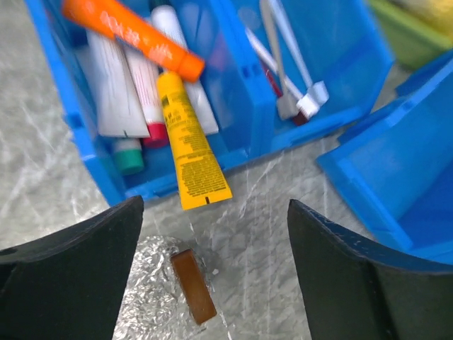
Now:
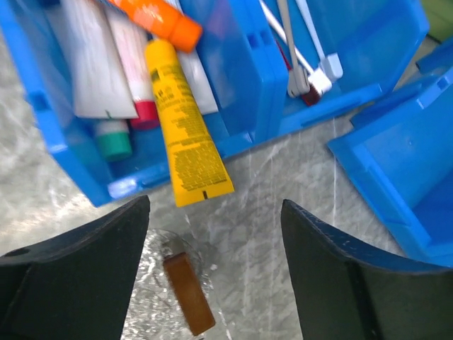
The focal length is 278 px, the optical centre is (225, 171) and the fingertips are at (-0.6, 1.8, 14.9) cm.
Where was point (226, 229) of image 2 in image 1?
[227, 237]
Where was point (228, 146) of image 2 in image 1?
[228, 161]
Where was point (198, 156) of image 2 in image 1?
[201, 167]
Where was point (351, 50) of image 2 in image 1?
[333, 79]
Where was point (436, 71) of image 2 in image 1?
[407, 95]
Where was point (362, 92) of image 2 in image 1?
[344, 114]
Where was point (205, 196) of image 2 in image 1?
[207, 201]
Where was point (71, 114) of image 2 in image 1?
[96, 132]
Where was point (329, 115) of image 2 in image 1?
[316, 134]
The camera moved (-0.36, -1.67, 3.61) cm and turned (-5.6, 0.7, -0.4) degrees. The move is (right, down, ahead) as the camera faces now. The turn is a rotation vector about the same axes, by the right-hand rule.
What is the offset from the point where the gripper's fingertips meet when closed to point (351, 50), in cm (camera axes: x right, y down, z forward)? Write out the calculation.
Match in image 1: (333, 79)
Lens distortion: small
With the camera's turn undone = (333, 79) rotated by (5.6, -0.7, 0.4) degrees = (334, 49)
Shift in x = 334 - 351 = -17 px
Pixels from centre = 334 - 225 = 109 px
Depth = (focal length * move right - pixels from centre * move ahead) / shift = (278 * (-0.36) - 109 * 3.61) / (-17) = (-100.08 - 393.49) / (-17) = -493.57 / (-17) = 29.0 cm
Right of the camera ~ 13.3 cm
Down from the camera ~ -12.8 cm
From the fingertips = (right, down, depth) - fingertips = (13.3, -12.8, 29.0) - (-0.6, 1.8, 14.9) = (13.9, -14.6, 14.1) cm
Between the fingers? no
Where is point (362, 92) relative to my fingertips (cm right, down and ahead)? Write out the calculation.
Match in image 1: (344, 114)
Lens distortion: small
With the camera's turn undone = (344, 114) rotated by (5.6, -0.7, 0.4) degrees = (343, 86)
Shift in x = 343 - 362 = -19 px
Pixels from centre = 343 - 225 = 118 px
Depth = (focal length * move right - pixels from centre * move ahead) / shift = (278 * (-0.36) - 118 * 3.61) / (-19) = (-100.08 - 425.98) / (-19) = -526.06 / (-19) = 27.7 cm
Right of the camera ~ 13.8 cm
Down from the camera ~ -8.0 cm
From the fingertips = (right, down, depth) - fingertips = (13.8, -8.0, 27.7) - (-0.6, 1.8, 14.9) = (14.4, -9.8, 12.8) cm
Between the fingers? no
